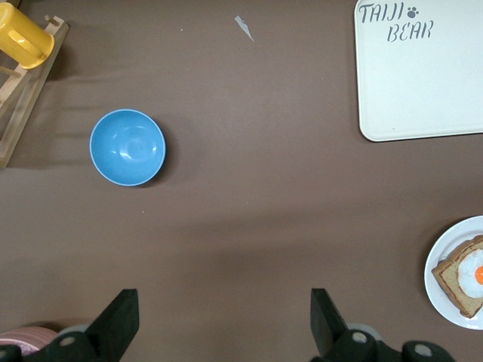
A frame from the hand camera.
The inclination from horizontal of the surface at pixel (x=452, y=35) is 0°.
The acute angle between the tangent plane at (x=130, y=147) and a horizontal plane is 11°.
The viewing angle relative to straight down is 6°.
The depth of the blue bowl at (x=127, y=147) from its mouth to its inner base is 4.2 centimetres.
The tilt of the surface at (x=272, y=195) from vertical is 90°.
